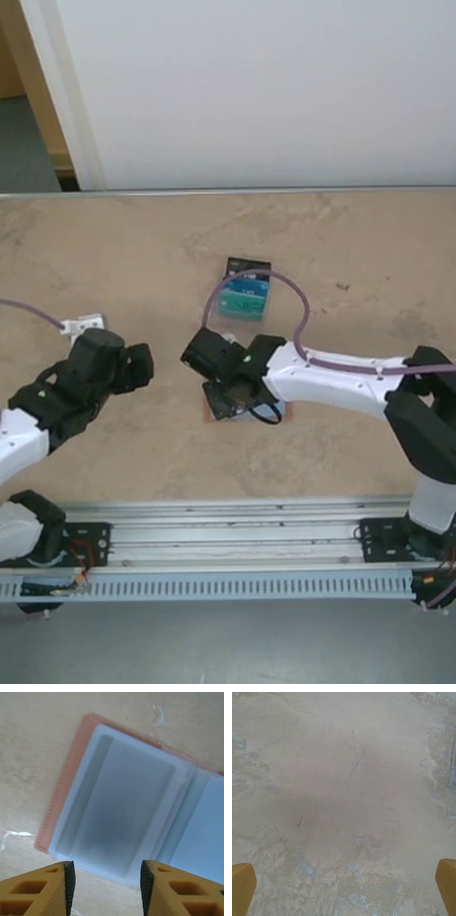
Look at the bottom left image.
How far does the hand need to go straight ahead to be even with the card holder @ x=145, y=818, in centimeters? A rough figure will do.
5
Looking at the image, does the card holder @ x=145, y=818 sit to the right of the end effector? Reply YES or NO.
YES
